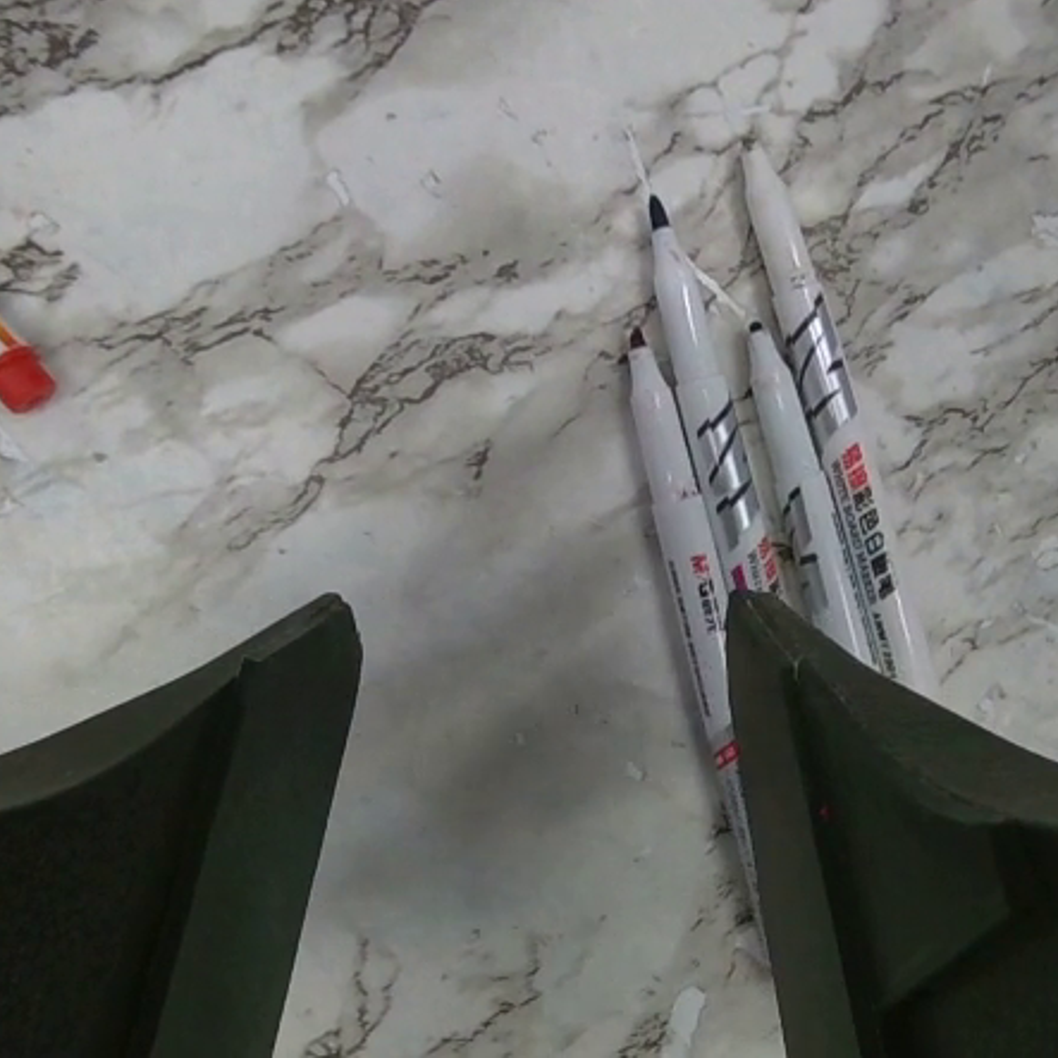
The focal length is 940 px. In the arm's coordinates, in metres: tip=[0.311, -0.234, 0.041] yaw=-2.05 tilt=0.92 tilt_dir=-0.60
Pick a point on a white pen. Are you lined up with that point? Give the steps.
White pen: pixel (822, 378)
Where the gripper would land, going straight down: (523, 599)
Gap right in the picture ~ 0.057 m
Gap up in the picture ~ 0.042 m
Picture right, in the arm's axes = (cos(yaw), sin(yaw)) = (cos(-2.05), sin(-2.05)) = (-0.461, -0.887)
Picture up, in the arm's axes = (-sin(yaw), cos(yaw)) = (0.887, -0.461)
Move = gap right * picture right + gap up * picture up = 0.057 * (-0.461, -0.887) + 0.042 * (0.887, -0.461) = (0.011, -0.070) m
Goal = tip + move = (0.311, -0.234) + (0.011, -0.070) = (0.322, -0.304) m
Distance to move = sqrt(0.011**2 + (-0.070)**2) = 0.071 m
Lined up (within 0.02 m)? 0.071 >= 0.02, so no
